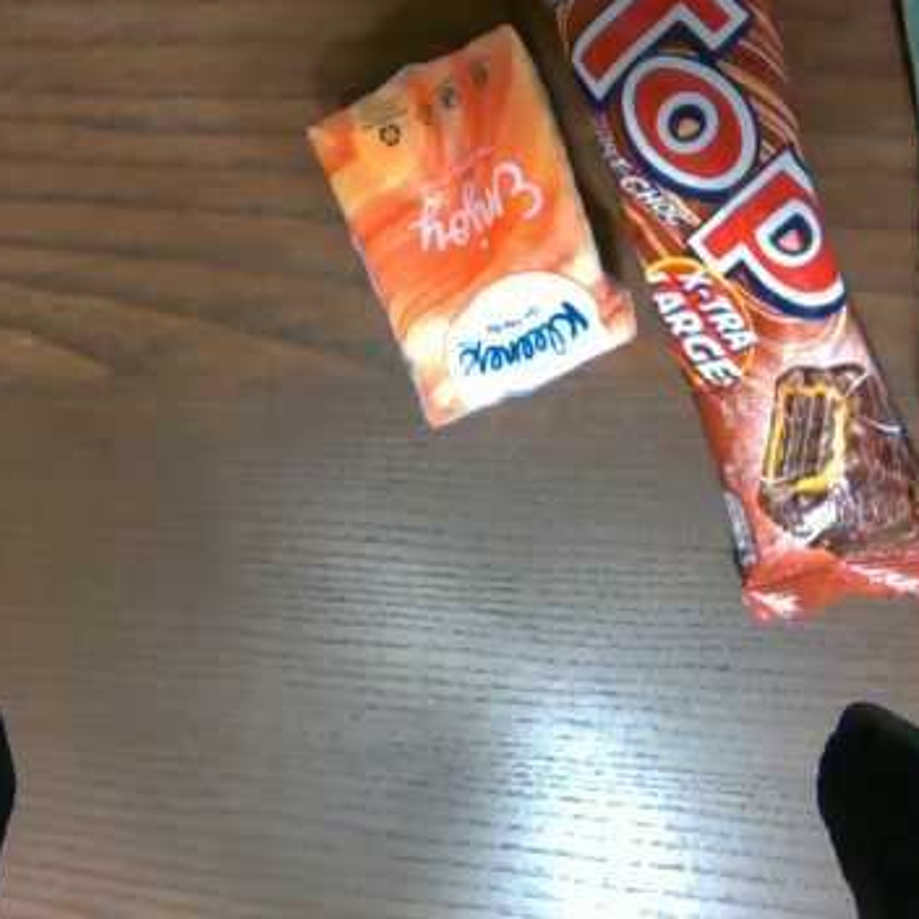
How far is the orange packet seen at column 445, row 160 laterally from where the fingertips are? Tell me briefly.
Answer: Estimate: 0.007 m right.
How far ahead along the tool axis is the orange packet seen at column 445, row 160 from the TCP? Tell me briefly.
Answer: That'd be 0.121 m.
